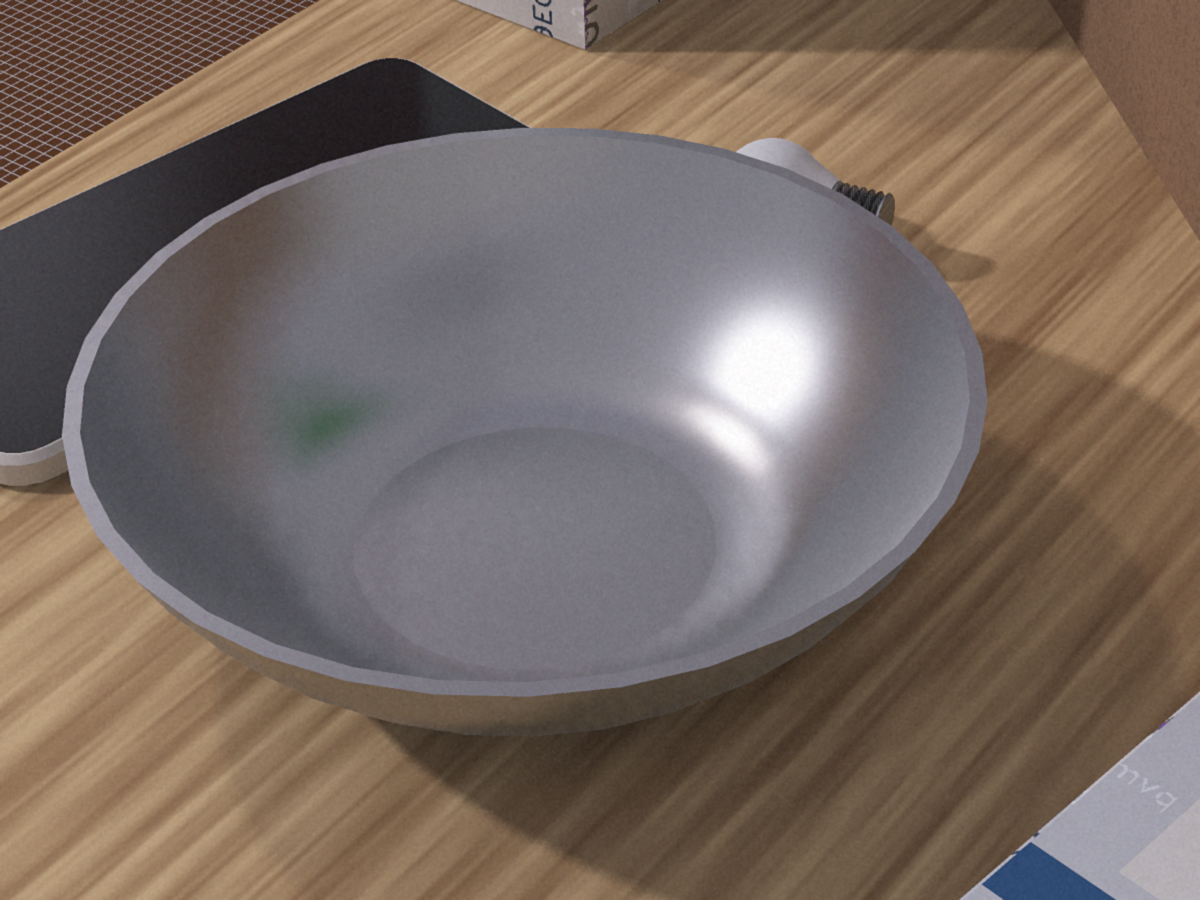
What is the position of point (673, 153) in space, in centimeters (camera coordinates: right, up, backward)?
(1.5, 5.9, -46.1)

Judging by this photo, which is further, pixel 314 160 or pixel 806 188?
pixel 314 160

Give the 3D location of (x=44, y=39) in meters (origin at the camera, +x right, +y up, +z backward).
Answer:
(-0.493, 0.364, -2.065)

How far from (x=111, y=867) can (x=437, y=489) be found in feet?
0.33

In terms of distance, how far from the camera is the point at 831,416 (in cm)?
43.6

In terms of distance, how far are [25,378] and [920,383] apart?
0.18 m

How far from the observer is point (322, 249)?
1.502 feet

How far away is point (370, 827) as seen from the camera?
0.38m

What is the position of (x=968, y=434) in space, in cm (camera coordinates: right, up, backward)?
(6.2, 0.3, -38.9)

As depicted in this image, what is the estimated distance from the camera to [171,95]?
1.859 ft

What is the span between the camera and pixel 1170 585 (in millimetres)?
423

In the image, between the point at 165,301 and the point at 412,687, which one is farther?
the point at 165,301

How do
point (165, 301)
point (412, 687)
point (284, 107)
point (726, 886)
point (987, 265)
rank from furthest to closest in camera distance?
point (284, 107), point (987, 265), point (165, 301), point (726, 886), point (412, 687)

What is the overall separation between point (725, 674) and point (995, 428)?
0.13 metres

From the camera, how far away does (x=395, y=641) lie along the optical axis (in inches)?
16.18

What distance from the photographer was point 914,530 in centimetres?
37.0

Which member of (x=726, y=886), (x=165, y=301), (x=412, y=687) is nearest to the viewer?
(x=412, y=687)

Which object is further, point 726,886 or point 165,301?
point 165,301

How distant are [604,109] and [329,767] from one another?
217mm

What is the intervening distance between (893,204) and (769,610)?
0.411 ft

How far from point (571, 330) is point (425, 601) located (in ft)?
0.24

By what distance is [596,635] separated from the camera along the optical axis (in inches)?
16.19

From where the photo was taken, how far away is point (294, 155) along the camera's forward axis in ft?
1.73
